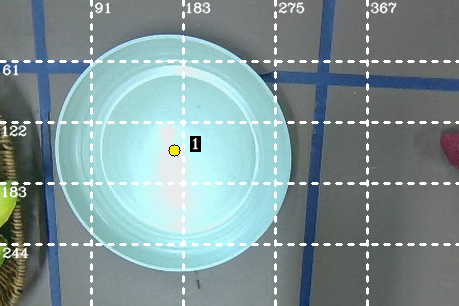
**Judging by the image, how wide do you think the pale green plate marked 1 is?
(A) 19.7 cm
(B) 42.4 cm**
(A)

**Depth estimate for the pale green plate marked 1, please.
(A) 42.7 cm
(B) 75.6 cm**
(A)

